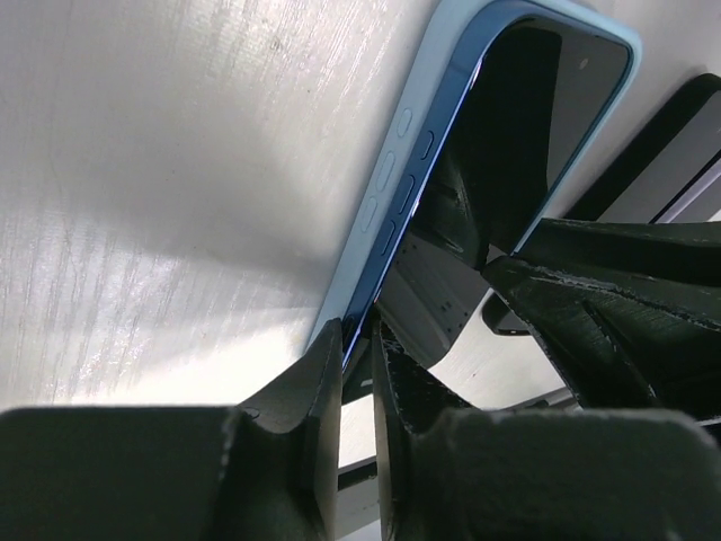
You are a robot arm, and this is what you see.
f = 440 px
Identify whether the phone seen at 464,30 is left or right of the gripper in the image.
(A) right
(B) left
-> A
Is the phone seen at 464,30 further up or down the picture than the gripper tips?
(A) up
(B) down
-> A
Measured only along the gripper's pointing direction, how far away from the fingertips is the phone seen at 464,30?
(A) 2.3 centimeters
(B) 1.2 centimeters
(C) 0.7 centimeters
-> A
